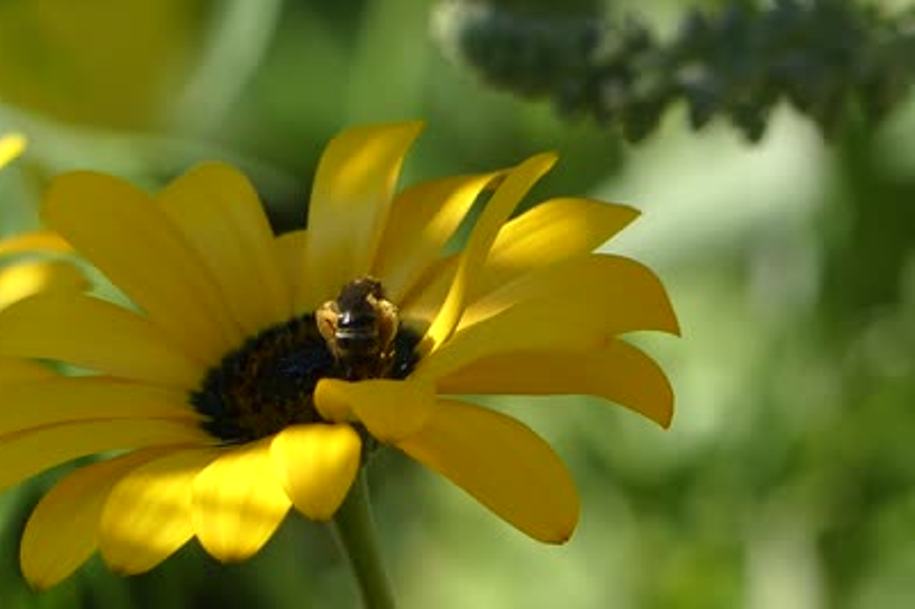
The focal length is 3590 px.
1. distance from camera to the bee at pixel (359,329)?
That's 29.3 cm.
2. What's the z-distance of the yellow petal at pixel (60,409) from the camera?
About 28.6 cm.
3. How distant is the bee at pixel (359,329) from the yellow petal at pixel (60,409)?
Somewhere around 2.6 cm.
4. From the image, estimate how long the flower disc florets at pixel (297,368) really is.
Roughly 1.8 cm.
